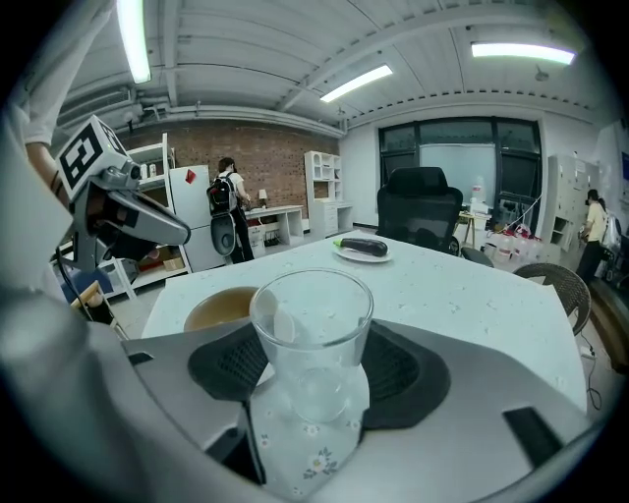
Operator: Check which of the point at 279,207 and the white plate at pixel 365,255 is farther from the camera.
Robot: The point at 279,207.
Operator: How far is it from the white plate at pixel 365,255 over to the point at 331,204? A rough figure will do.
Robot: 2.9m.
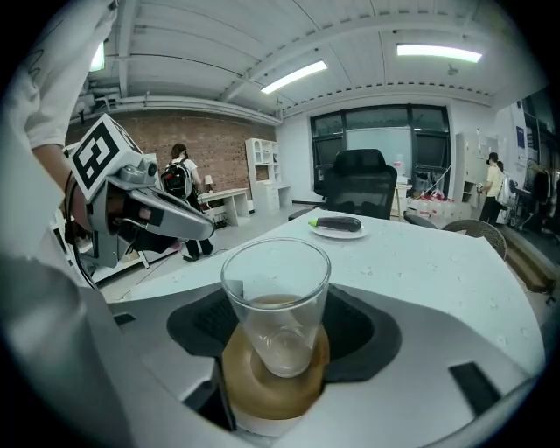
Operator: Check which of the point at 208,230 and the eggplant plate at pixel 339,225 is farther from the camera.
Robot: The eggplant plate at pixel 339,225.
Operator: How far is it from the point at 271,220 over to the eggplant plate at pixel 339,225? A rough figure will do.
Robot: 2.4m.
